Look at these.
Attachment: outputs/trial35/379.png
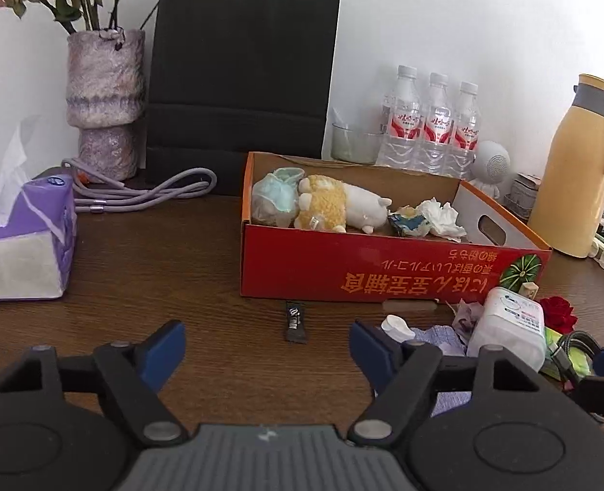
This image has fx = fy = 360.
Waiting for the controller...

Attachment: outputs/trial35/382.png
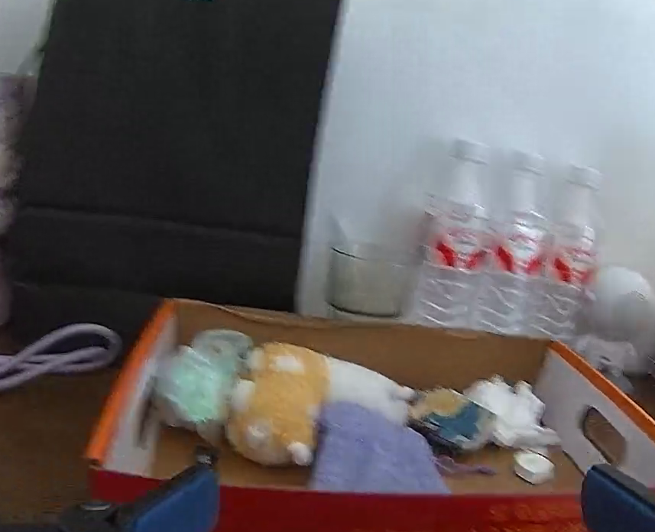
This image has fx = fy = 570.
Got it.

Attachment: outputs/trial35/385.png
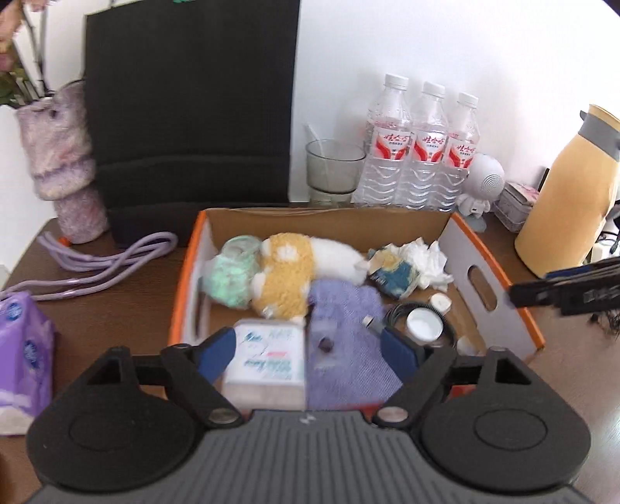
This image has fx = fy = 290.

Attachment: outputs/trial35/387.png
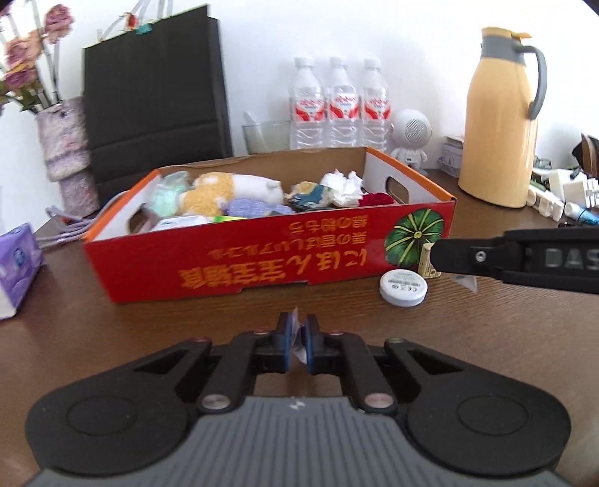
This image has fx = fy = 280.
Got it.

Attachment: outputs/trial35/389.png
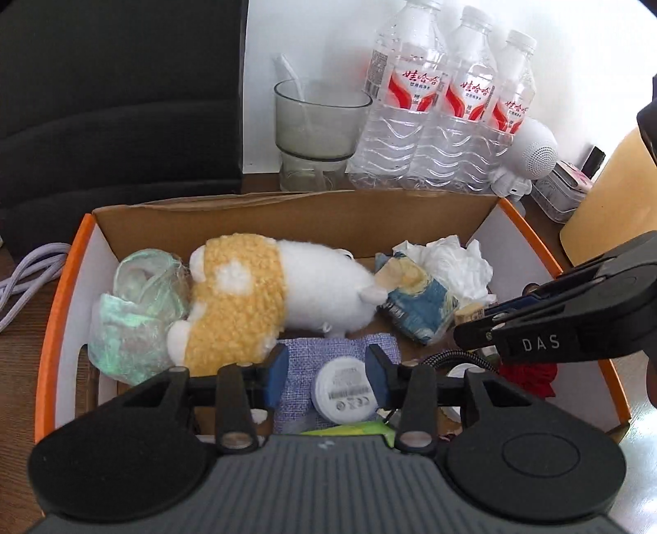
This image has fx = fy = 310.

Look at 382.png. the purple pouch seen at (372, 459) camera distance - 13.2 inches
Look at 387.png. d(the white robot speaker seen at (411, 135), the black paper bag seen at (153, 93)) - 17.7 inches
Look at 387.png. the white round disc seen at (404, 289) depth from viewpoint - 8.4 inches
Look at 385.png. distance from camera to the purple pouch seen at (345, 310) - 11.2 inches
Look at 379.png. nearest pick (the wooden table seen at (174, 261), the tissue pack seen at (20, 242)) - the tissue pack
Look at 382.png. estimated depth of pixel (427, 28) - 20.7 inches
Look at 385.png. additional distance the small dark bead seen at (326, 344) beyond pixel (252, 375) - 2.3 inches
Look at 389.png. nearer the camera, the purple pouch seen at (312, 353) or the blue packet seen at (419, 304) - the purple pouch
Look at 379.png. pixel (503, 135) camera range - 24.8 inches
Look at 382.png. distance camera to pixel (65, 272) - 17.7 inches
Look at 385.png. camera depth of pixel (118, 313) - 10.9 inches
